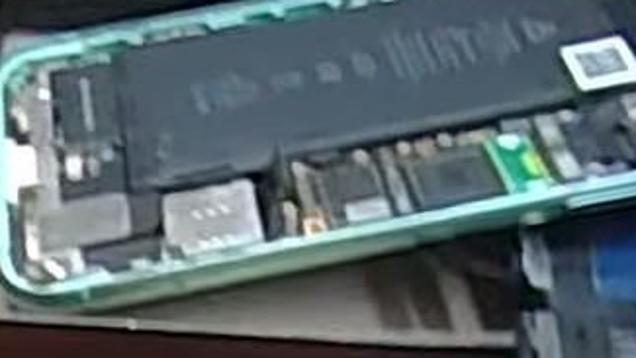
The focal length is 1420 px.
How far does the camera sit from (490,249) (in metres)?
0.249

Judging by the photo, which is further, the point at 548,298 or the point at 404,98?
the point at 404,98

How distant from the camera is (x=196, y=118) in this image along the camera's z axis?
27.3 centimetres

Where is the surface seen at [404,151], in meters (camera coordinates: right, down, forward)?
(0.016, -0.005, 0.263)

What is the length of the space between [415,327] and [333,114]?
0.049 meters

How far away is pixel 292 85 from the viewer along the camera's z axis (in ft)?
0.912

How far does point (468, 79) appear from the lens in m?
0.270

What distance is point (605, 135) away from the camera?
0.259m

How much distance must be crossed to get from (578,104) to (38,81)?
107 millimetres

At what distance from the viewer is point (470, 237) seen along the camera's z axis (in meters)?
0.250

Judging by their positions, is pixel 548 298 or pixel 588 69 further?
pixel 588 69

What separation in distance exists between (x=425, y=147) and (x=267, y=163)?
0.096 ft

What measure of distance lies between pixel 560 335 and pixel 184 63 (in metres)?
0.098

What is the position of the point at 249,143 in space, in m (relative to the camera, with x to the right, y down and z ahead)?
(-0.013, -0.007, 0.267)

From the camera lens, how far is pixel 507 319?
0.796 ft

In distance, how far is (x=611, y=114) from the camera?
0.863 feet

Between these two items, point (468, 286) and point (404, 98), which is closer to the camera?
point (468, 286)

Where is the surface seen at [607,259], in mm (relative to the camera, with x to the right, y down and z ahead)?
(51, 14, 255)

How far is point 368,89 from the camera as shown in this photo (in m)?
0.274

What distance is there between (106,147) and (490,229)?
7.5 cm
